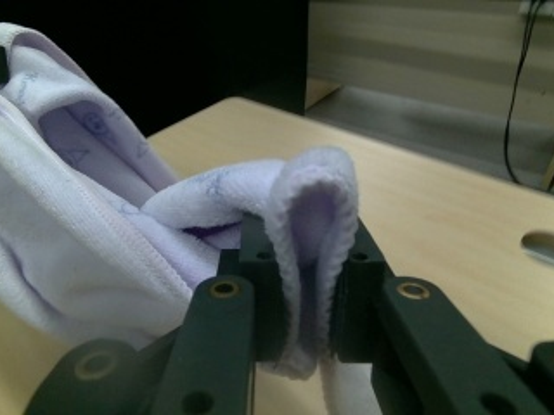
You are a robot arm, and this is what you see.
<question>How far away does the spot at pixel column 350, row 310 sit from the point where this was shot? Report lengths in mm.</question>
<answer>Approx. 78 millimetres.</answer>
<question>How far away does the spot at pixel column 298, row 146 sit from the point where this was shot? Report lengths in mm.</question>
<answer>Approx. 558 millimetres.</answer>
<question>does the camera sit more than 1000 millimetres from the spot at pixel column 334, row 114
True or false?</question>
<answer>True.</answer>
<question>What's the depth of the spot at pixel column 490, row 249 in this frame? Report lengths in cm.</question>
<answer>Approx. 37.4 centimetres.</answer>
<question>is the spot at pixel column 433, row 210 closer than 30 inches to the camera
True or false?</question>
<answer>True.</answer>
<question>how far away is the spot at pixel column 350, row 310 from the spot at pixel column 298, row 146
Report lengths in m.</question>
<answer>Approx. 0.493 metres.</answer>
